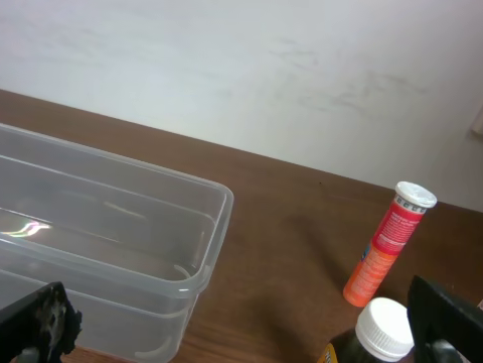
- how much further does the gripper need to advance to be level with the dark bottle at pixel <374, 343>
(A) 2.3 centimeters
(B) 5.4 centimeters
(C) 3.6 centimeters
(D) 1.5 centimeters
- B
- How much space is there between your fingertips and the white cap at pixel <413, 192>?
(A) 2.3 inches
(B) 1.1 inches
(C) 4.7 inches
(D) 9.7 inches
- D
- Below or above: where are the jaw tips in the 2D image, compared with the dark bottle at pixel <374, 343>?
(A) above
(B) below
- A
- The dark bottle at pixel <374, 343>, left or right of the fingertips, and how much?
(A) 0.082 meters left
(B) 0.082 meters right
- B
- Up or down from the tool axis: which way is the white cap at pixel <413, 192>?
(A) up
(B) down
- B
